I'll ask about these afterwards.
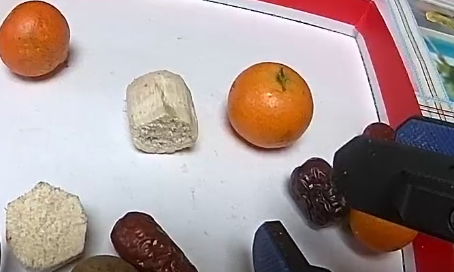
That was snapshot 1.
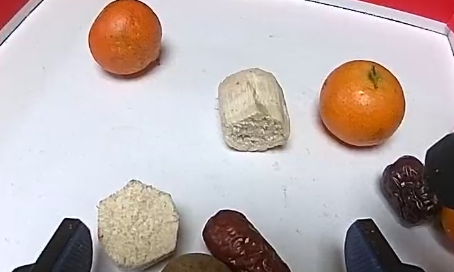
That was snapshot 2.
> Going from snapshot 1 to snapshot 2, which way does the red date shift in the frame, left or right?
right
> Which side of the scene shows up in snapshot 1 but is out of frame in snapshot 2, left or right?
right
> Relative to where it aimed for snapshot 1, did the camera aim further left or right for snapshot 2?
left
